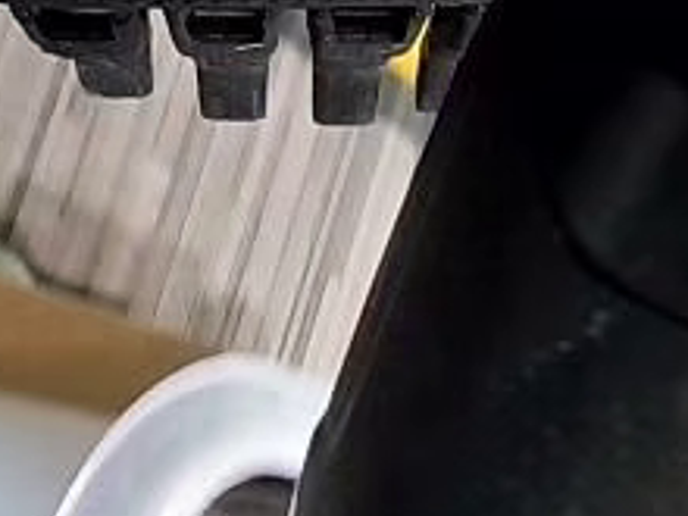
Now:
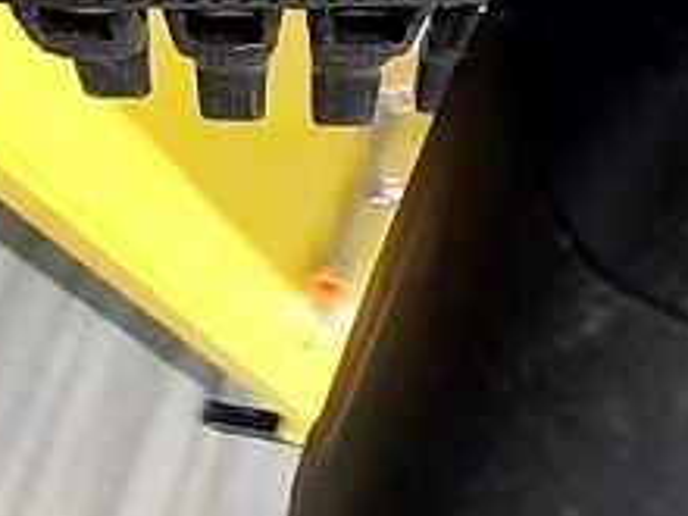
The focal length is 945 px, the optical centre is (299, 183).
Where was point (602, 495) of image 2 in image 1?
on the gripper
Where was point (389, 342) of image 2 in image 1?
on the gripper
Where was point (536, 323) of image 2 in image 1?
on the gripper
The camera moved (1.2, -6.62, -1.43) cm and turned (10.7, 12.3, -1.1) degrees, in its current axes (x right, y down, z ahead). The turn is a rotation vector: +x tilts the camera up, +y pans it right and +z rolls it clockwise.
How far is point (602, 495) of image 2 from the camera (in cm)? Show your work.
In image 1: it moves with the camera, so can't triangulate
Estimated depth ≈ 6.8 cm
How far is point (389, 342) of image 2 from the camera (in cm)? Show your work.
In image 1: it moves with the camera, so can't triangulate
Estimated depth ≈ 7.7 cm
